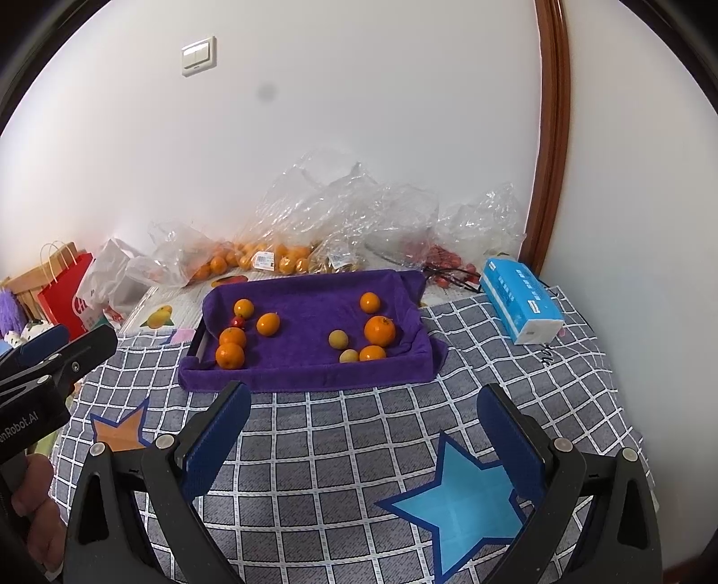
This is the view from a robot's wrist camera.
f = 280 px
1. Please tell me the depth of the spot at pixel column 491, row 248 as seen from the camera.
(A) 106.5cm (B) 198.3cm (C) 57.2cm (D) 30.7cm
C
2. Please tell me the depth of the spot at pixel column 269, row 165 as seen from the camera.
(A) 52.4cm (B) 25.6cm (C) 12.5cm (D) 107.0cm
A
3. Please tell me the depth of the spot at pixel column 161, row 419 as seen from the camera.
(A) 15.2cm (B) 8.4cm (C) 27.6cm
C
